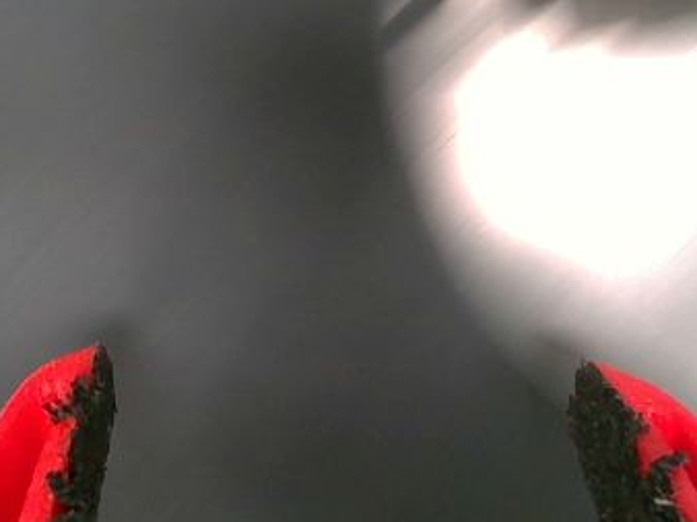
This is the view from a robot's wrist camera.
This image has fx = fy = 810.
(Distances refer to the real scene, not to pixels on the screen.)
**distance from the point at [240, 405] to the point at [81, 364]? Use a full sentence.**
The 3D distance between the point at [240, 405] and the point at [81, 364] comes to 2.4 centimeters.

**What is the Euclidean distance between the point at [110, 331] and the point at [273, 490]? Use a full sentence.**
The real-world distance between the point at [110, 331] and the point at [273, 490] is approximately 3.2 centimeters.

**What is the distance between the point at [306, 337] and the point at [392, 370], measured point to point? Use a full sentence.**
Measured in 3D, the distance from the point at [306, 337] to the point at [392, 370] is 1.3 centimeters.

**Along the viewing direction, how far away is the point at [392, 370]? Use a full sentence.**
From the lens, the point at [392, 370] is about 11.4 centimeters away.

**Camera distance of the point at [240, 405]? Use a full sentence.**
From the viewpoint of this photo, the point at [240, 405] is 11.0 centimeters away.

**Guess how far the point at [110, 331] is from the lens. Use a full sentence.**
From the viewpoint of this photo, the point at [110, 331] is 10.5 centimeters away.

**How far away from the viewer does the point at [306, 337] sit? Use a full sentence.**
The z-distance from the camera to the point at [306, 337] is 11.1 centimeters.

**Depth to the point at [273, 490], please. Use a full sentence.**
Relative to the camera, the point at [273, 490] sits at a depth of 11.3 centimeters.

